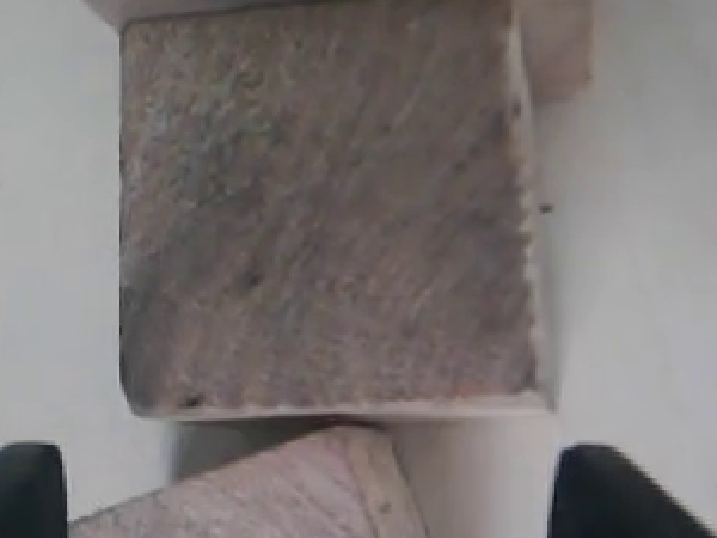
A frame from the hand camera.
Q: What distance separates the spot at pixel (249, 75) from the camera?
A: 14.0 cm from the camera.
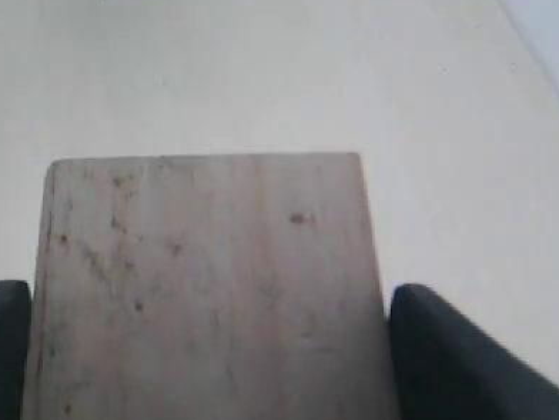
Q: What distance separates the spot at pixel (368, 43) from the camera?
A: 40.7 cm from the camera.
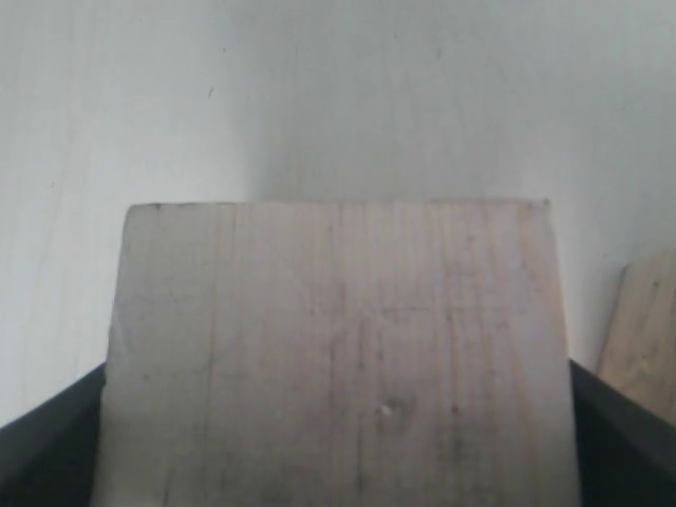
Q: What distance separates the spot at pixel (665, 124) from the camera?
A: 16.4 cm from the camera.
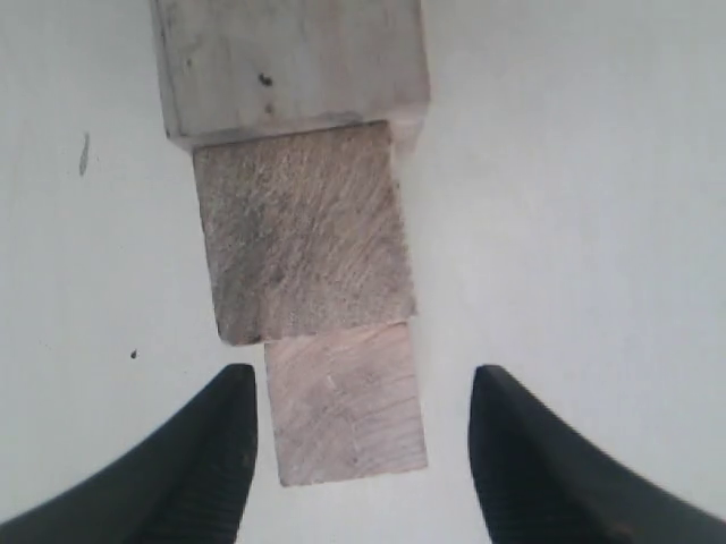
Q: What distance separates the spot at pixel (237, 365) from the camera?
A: 11.5 cm from the camera.
